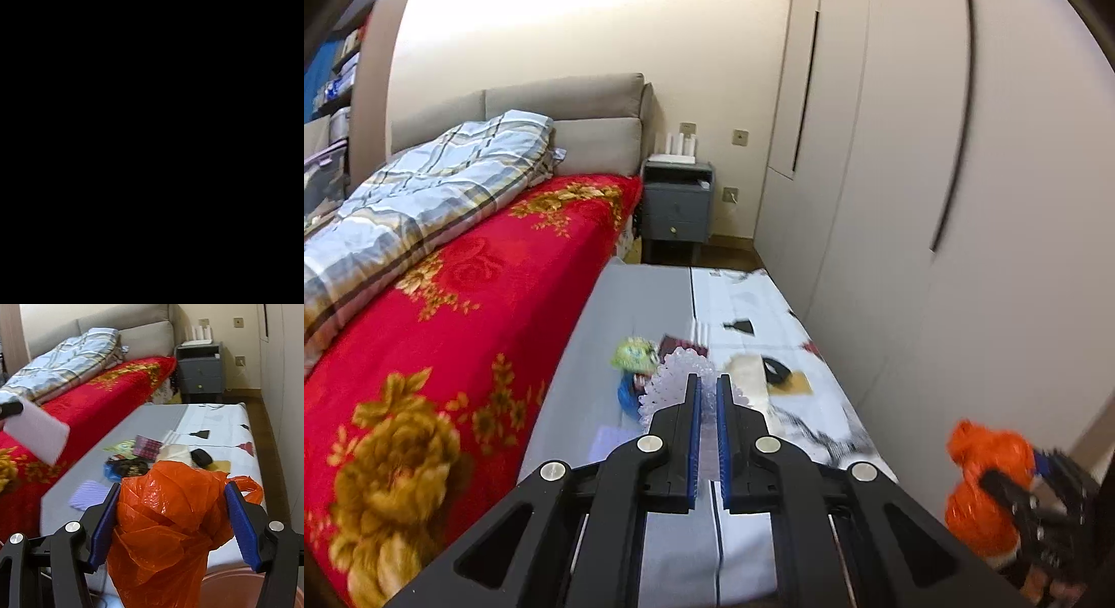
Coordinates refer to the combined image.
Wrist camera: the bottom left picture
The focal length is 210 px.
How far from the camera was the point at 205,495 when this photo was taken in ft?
0.317

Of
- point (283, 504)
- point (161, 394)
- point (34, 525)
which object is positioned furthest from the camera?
point (161, 394)

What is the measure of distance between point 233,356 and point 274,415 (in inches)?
31.77

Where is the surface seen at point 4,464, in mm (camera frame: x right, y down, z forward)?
(-383, 31, 433)

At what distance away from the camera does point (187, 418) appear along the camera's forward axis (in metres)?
0.745

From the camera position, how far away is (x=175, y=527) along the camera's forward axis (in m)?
0.087

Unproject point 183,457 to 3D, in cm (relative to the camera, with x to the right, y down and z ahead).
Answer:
(7.5, 0.3, 48.7)

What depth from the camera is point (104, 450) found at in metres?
0.649

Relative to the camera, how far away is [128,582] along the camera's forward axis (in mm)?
88

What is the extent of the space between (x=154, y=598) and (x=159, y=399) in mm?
1153

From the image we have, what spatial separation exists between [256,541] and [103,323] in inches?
72.51

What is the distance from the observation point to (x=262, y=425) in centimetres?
117.8

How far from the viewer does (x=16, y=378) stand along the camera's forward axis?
1.411 metres

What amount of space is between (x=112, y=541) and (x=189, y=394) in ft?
4.946

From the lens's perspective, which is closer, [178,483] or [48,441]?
[178,483]

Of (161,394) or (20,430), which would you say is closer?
(20,430)

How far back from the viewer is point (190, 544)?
0.300 ft
